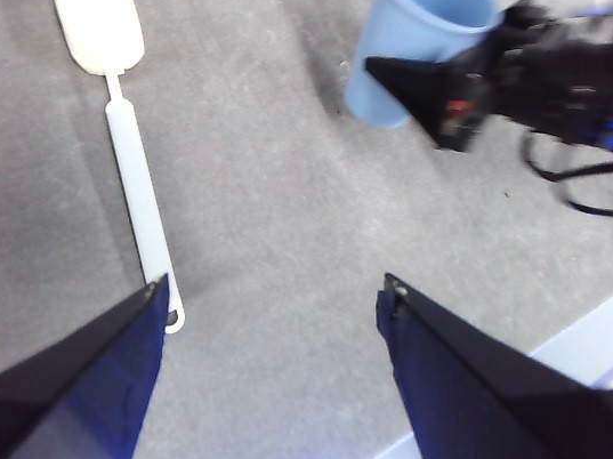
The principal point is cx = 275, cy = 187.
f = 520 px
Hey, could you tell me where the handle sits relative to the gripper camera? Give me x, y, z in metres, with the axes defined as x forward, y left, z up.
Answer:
[0.341, 0.078, -0.050]
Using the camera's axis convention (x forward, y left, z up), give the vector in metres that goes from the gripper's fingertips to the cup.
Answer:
[0.210, -0.086, 0.136]
